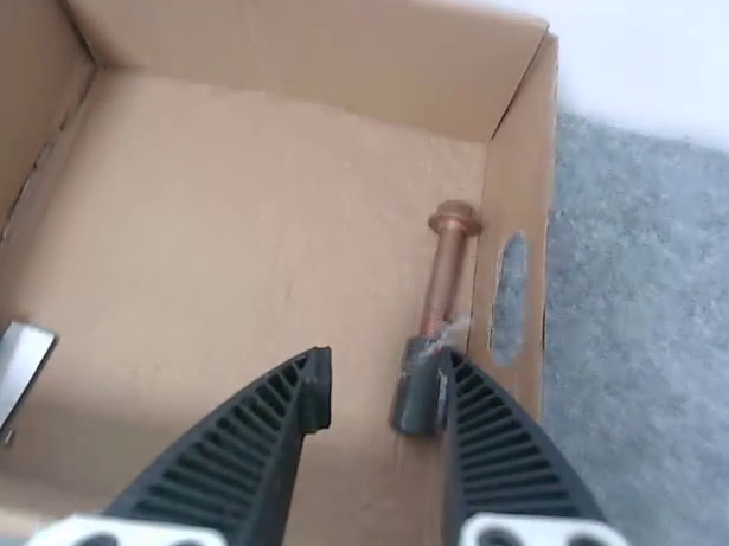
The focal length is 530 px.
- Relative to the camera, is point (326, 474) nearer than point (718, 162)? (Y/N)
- Y
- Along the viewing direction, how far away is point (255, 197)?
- 22.5 centimetres
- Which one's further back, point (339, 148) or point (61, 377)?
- point (339, 148)
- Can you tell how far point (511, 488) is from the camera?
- 8.6 centimetres
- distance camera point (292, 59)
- 21.4 centimetres
